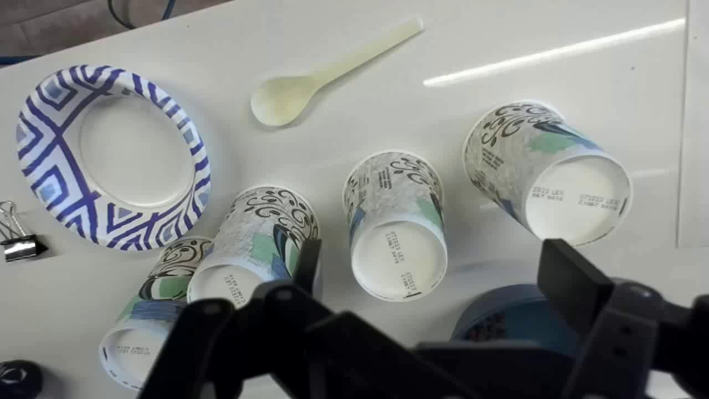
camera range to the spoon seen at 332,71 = 31.6 cm
